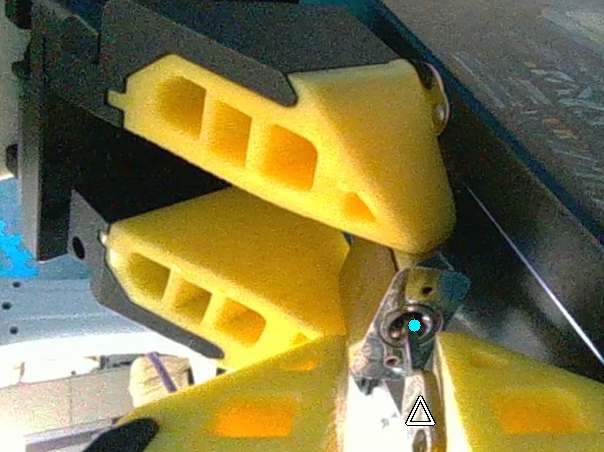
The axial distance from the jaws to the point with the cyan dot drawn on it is 7 millimetres.
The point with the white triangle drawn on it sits 9 millimetres from the gripper's fingertips.
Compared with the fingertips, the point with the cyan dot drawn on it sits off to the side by 5 millimetres right.
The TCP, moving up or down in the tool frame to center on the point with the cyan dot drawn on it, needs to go 2 millimetres up.
